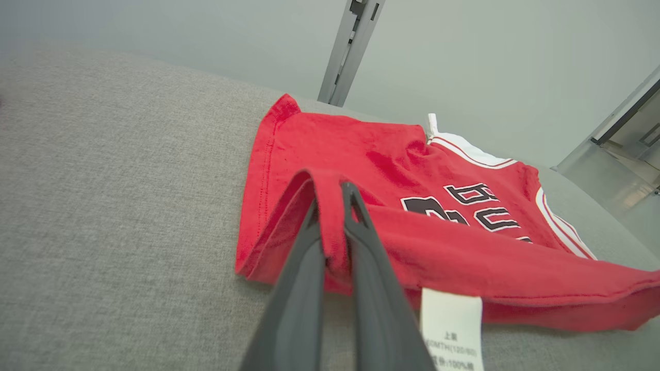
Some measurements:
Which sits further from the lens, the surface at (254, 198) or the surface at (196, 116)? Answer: The surface at (196, 116)
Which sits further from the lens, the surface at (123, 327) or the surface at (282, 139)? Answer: The surface at (282, 139)
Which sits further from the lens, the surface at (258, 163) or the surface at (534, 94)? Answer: The surface at (534, 94)
